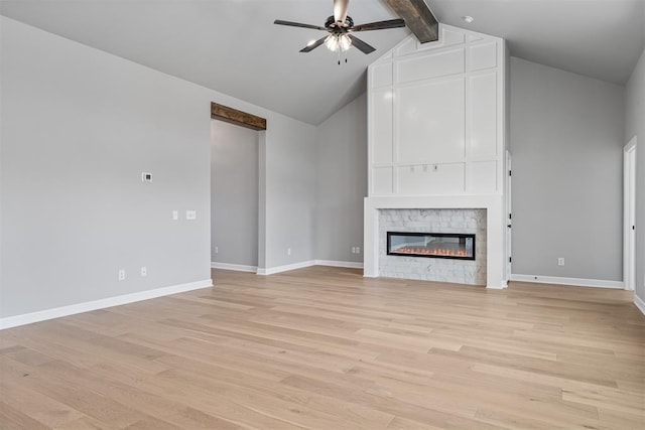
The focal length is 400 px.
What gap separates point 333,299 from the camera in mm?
4930

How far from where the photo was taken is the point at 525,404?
218 cm

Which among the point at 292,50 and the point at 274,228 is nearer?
the point at 292,50

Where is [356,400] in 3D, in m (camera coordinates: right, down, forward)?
(0.19, 1.05, 2.25)

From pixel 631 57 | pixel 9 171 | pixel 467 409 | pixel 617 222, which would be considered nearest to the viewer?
pixel 467 409

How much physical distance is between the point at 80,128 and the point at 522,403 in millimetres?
4725

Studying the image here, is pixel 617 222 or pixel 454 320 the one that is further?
pixel 617 222

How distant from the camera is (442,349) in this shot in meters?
3.07

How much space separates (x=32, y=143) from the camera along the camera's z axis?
3902 mm

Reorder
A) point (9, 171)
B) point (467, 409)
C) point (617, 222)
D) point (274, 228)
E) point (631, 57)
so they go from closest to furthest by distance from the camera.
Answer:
1. point (467, 409)
2. point (9, 171)
3. point (631, 57)
4. point (617, 222)
5. point (274, 228)

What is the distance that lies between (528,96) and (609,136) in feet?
4.17

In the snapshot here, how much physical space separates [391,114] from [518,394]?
495 centimetres

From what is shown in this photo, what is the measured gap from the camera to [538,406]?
2.16m

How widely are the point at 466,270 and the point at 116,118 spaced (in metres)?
5.22

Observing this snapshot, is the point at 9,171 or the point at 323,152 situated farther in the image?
the point at 323,152

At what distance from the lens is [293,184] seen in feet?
25.3

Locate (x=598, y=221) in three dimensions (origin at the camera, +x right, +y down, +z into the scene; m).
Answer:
(4.02, 0.09, 5.80)

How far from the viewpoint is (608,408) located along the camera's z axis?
7.00 ft

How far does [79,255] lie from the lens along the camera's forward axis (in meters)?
4.27

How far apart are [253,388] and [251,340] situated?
0.91 metres

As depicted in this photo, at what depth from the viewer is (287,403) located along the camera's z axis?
2.21m

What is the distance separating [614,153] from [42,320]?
7.41 metres

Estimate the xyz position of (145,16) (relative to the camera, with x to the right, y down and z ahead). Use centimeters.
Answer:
(-188, -212, 423)
